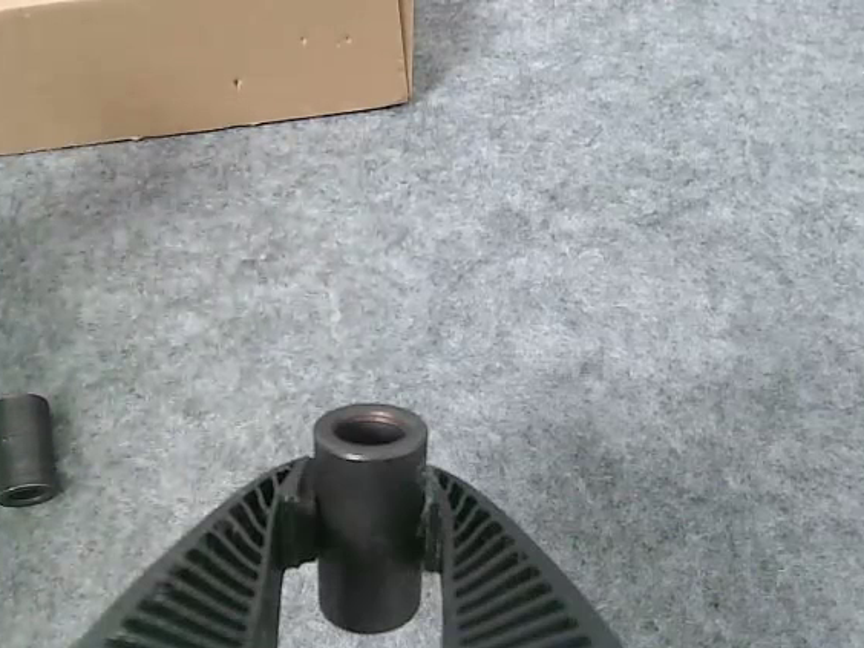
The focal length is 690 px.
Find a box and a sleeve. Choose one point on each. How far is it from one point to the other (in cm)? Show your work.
Box: at (167, 69), depth ≈ 26.3 cm
Sleeve: at (22, 448), depth ≈ 22.6 cm
Offset in the image plane ≈ 14.2 cm
Depth offset = 26.3 - 22.6 = 3.7 cm
Straight-line distance = √(offset in the image plane² + depth offset²) = √(14.2² + 3.7²) = 14.7 cm
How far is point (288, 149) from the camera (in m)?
0.286
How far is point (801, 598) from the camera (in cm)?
19.9
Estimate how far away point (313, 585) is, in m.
0.213
